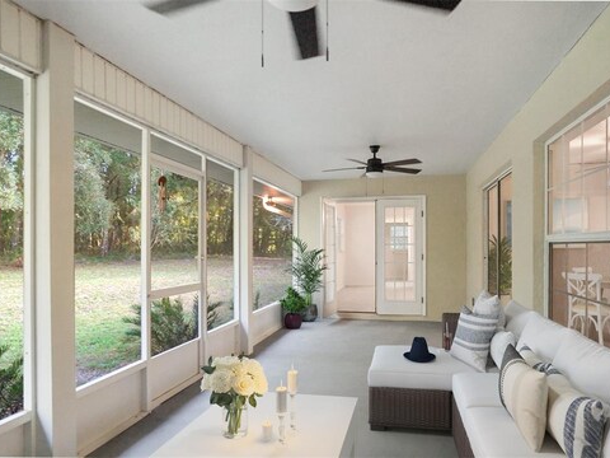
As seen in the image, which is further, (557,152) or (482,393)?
(557,152)

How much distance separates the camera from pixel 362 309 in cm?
876

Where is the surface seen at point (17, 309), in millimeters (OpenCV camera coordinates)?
(-1618, 453, 2380)

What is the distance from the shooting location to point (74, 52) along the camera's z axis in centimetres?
261

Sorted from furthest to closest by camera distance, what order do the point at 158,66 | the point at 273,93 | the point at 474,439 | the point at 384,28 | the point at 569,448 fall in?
the point at 273,93 → the point at 158,66 → the point at 384,28 → the point at 474,439 → the point at 569,448

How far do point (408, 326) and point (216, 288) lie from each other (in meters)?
3.70

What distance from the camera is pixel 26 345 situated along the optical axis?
2.39 m

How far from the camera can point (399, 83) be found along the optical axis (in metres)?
3.34

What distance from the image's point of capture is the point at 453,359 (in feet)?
10.9

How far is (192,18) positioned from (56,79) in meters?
0.87

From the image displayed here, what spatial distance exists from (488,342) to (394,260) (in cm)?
486

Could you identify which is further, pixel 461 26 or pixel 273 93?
pixel 273 93

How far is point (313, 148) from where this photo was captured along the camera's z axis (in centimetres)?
556

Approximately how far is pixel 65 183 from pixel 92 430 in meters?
1.65

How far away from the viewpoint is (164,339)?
3871 mm

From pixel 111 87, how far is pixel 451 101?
2.73m

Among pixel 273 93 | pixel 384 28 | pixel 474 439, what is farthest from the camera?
pixel 273 93

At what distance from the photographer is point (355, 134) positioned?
4.88m

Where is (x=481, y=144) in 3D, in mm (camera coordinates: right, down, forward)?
(2175, -1047, 5429)

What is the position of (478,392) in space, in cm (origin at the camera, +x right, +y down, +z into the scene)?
(100, 94, 253)

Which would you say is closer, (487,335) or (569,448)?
(569,448)

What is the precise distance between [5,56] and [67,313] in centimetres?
144

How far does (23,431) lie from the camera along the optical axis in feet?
7.65
